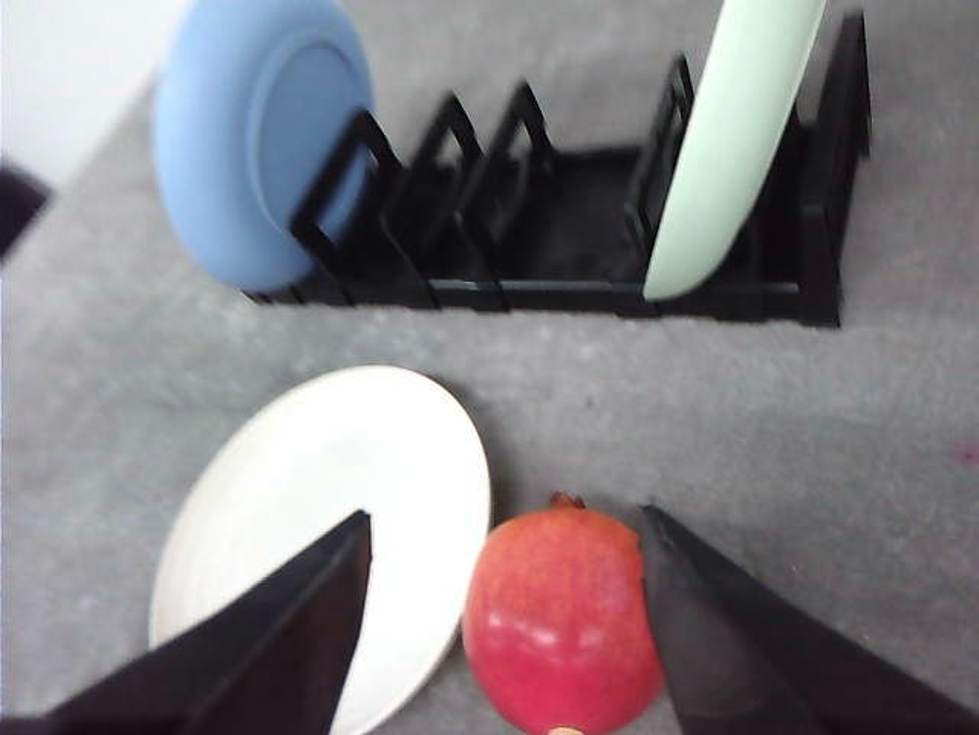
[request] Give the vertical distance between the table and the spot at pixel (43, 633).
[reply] 0 millimetres
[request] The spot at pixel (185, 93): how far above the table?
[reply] 171 millimetres
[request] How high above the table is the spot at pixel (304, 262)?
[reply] 43 millimetres
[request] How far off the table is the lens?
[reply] 288 millimetres
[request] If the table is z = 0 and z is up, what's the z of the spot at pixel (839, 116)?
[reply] 76 millimetres
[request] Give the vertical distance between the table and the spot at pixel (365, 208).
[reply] 19 millimetres
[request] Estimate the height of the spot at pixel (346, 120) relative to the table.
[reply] 77 millimetres
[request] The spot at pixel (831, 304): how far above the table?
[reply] 18 millimetres
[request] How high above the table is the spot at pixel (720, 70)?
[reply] 155 millimetres
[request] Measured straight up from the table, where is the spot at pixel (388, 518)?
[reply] 0 millimetres
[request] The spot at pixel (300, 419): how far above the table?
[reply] 15 millimetres
